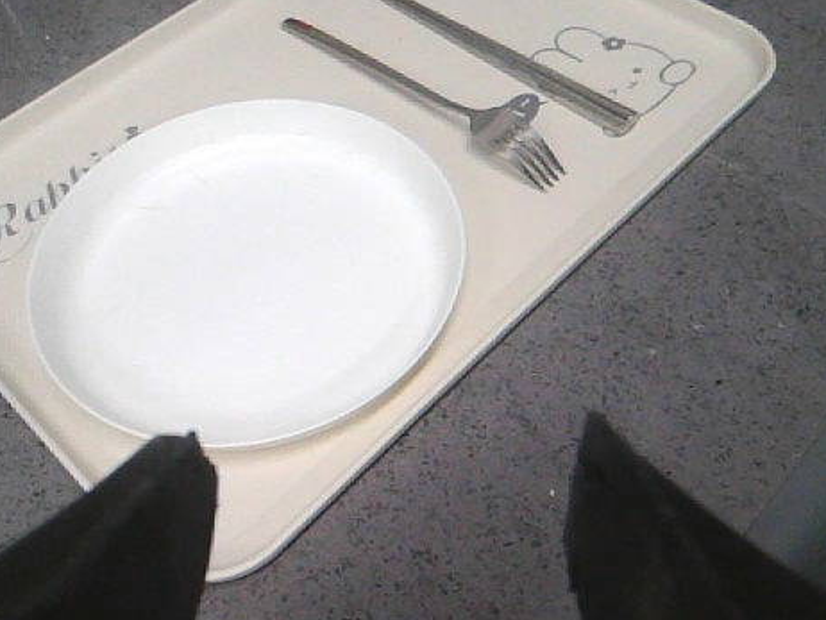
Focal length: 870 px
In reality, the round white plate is 18.1 cm wide.
